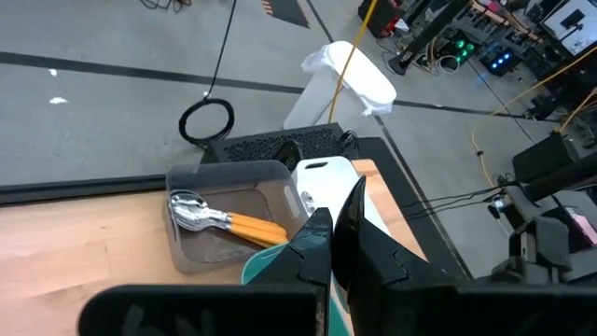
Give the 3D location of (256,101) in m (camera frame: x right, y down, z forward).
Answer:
(-0.292, -0.463, 2.011)

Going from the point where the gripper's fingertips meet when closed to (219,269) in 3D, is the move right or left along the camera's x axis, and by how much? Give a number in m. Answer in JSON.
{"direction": "left", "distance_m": 0.131}

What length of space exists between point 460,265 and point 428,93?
2.147 metres

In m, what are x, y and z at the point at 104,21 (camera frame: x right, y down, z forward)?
(-1.139, -0.867, 1.727)

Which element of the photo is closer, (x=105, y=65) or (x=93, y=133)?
(x=93, y=133)

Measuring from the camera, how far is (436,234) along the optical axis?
6.965ft

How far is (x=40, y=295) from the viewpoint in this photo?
0.331 m

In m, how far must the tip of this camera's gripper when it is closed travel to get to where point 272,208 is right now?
0.441

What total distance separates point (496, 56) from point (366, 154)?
4.027m

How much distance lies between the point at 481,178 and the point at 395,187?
1.396m

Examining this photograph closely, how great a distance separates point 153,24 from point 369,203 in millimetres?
1985

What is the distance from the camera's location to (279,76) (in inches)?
90.41

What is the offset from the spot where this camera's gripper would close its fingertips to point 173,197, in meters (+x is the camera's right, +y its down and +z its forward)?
(-0.192, 0.019, 0.322)

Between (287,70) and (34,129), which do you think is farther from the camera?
(287,70)

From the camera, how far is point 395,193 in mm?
2147

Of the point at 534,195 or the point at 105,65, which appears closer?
the point at 534,195

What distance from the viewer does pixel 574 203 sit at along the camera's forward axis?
2.687 feet

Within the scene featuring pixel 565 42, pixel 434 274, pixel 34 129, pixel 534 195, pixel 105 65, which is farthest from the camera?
pixel 565 42

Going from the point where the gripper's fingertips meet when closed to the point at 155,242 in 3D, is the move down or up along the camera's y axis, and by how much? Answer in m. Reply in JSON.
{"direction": "down", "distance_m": 0.080}

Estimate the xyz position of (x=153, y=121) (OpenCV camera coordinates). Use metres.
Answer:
(-0.750, -0.250, 1.528)

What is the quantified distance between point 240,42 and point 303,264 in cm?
246.3

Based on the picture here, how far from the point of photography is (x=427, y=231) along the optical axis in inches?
82.60

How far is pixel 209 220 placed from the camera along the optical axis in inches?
17.96

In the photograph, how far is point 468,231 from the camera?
240.5 centimetres

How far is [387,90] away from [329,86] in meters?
0.304

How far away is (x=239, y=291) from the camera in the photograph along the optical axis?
34 mm

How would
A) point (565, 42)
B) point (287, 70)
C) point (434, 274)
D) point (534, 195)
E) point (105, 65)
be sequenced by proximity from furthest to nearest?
point (565, 42) > point (287, 70) > point (105, 65) > point (534, 195) > point (434, 274)
